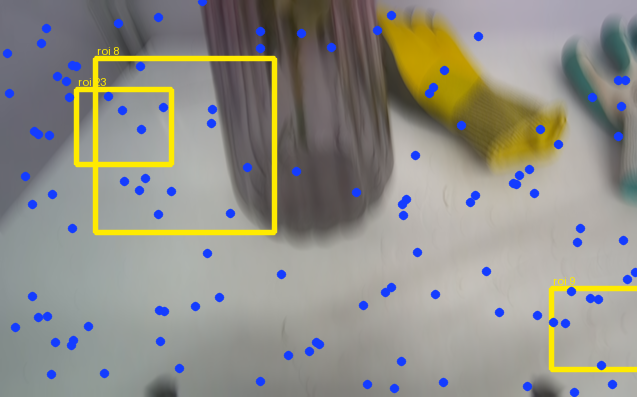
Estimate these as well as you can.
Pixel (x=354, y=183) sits 20.5 cm from the camera.
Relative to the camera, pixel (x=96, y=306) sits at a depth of 21.2 cm.
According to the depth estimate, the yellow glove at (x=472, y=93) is 24.5 cm from the camera.
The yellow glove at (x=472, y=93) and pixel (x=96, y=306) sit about 27.0 cm from each other.
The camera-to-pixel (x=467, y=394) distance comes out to 15.2 cm.
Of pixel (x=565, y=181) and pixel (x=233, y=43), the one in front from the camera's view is pixel (x=233, y=43).
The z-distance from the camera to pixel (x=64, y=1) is 36.7 cm.
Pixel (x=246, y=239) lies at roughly 22.8 cm from the camera.
